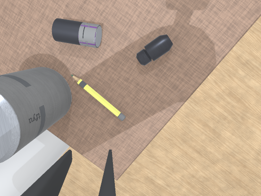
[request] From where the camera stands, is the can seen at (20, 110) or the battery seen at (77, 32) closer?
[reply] the can
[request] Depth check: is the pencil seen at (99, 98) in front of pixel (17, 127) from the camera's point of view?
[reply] no
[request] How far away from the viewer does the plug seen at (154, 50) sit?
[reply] around 22.0 centimetres
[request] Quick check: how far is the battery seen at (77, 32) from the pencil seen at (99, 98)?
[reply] around 8.2 centimetres
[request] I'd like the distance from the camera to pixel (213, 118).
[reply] around 108.1 centimetres
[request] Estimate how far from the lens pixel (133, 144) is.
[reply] around 27.7 centimetres
